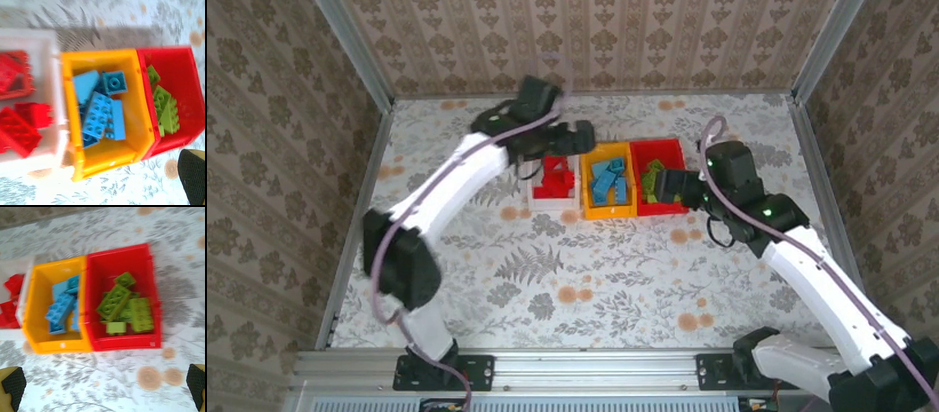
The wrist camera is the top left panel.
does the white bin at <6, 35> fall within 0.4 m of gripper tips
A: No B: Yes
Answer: B: Yes
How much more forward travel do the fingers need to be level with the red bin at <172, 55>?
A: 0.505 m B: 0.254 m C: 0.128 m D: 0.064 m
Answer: B: 0.254 m
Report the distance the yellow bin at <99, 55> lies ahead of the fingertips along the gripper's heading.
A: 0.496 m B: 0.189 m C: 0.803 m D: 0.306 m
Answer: B: 0.189 m
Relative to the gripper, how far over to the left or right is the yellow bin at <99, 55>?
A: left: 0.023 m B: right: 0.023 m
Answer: B: right: 0.023 m
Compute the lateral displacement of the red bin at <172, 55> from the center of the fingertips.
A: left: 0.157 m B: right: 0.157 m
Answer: B: right: 0.157 m
